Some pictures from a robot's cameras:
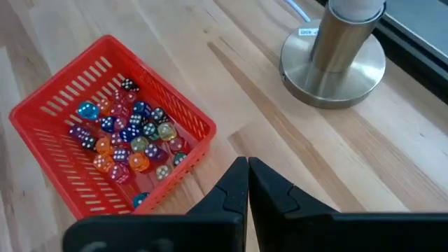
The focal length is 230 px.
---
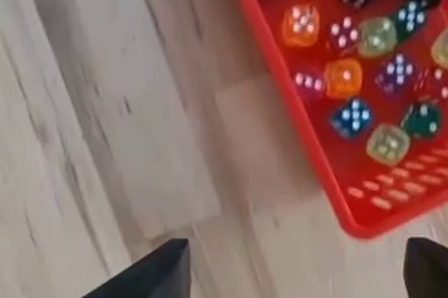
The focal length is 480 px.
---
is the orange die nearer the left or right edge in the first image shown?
left
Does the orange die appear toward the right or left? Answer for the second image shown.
right
